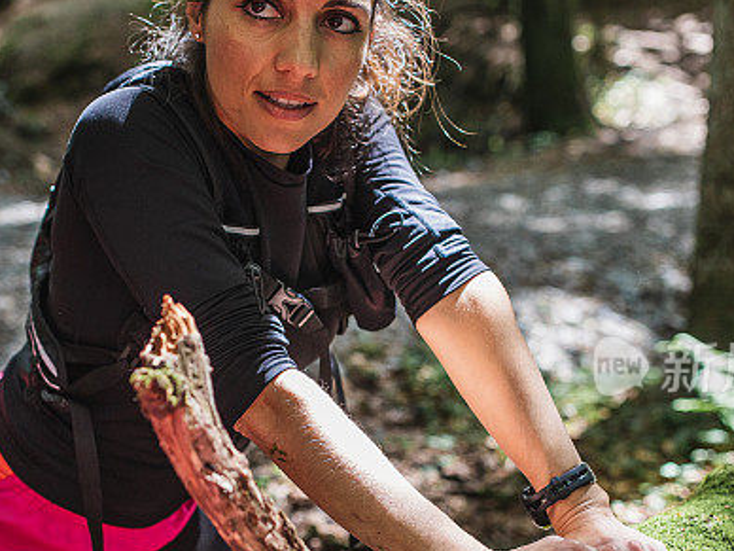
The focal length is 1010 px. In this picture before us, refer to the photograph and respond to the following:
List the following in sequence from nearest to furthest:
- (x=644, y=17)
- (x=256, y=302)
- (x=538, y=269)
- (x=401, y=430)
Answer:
(x=256, y=302)
(x=401, y=430)
(x=538, y=269)
(x=644, y=17)

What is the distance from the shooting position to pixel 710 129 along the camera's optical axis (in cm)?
544

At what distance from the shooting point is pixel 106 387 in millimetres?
1988

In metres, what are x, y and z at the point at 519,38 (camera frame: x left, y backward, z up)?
(-1.89, -13.36, 2.96)

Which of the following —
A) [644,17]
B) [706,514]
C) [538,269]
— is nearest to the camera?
[706,514]

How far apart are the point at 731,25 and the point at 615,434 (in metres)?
2.06

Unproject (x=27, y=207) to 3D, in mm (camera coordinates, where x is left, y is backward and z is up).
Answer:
(3277, -9513, 664)

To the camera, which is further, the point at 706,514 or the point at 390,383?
the point at 390,383

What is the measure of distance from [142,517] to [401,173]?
3.18 ft

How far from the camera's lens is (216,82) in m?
2.09

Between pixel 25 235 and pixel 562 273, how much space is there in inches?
171

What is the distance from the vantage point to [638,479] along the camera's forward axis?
4.66 m

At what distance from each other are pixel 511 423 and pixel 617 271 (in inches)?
216

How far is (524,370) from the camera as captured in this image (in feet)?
7.35

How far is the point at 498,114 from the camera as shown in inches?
541

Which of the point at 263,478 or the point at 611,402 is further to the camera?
the point at 611,402

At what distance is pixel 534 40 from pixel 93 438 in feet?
38.0

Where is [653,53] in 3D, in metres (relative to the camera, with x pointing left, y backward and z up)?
(-4.42, -16.70, 3.41)

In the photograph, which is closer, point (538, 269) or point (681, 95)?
point (538, 269)

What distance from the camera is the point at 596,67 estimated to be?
1555 cm

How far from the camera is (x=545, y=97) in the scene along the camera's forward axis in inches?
509

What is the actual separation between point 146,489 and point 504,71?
1268 cm

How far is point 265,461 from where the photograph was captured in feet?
14.7
